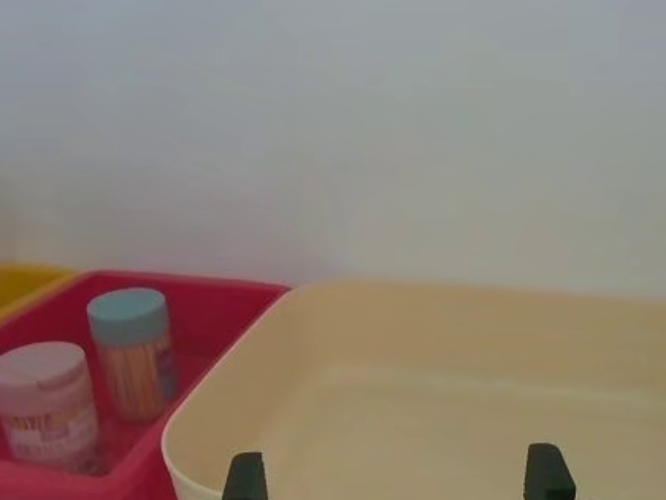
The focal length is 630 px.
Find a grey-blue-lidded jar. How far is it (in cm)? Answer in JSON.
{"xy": [129, 318], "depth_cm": 37.4}
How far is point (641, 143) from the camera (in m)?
0.355
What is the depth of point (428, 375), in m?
0.429
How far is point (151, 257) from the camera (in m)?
0.500
